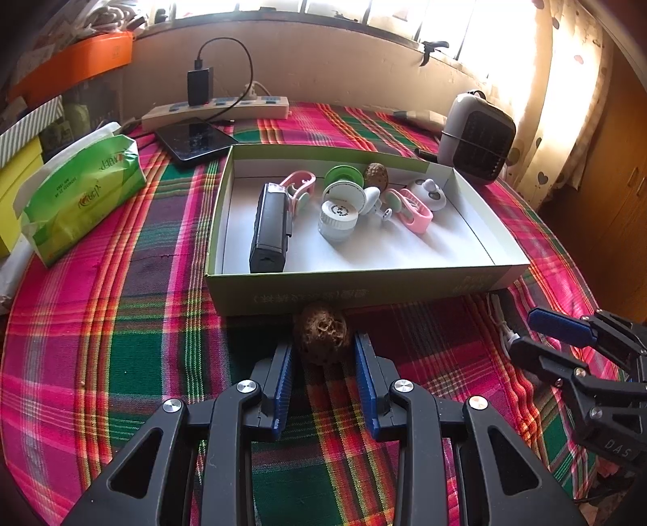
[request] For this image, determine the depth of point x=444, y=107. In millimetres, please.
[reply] 514 mm
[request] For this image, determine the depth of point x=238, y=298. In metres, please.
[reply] 0.116 m
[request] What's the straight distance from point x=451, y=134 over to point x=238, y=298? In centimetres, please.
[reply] 34.0 cm
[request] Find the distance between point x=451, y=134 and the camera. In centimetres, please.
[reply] 27.4 cm
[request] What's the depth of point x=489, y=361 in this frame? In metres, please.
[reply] 0.139 m
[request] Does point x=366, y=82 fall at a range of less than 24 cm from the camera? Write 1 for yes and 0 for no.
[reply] 0
